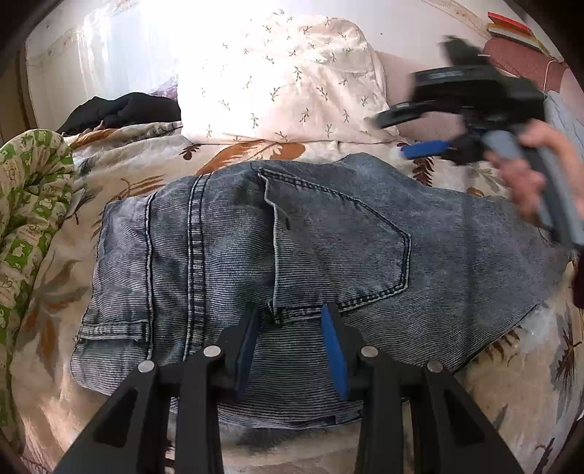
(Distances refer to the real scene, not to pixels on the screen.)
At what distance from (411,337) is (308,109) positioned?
0.325m

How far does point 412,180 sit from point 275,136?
20.9 centimetres

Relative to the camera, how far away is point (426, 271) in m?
0.151

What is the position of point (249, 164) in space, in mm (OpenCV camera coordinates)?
(-30, -65, 158)

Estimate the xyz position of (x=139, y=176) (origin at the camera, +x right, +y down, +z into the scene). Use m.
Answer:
(-0.221, -0.111, 0.265)

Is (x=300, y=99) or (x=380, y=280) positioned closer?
(x=380, y=280)

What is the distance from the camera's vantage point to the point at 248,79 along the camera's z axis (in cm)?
26.5

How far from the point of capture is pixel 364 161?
214 mm

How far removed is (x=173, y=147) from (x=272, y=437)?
16.06 inches

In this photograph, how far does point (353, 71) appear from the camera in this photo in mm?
292

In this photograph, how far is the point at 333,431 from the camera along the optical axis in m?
0.092

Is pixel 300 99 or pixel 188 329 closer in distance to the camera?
pixel 188 329

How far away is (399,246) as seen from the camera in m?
0.161

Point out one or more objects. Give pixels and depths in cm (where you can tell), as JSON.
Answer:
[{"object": "green-patterned quilt", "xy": [29, 204]}, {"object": "black garment", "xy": [124, 109], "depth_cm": 29.0}, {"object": "white sprig-print pillow", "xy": [285, 81], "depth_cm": 26.4}, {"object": "leaf-print bedspread", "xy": [54, 291]}]

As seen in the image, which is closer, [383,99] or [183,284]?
[183,284]

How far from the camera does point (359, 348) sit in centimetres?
7.9

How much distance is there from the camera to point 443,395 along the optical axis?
0.048 meters

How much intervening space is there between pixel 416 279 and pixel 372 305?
0.046m
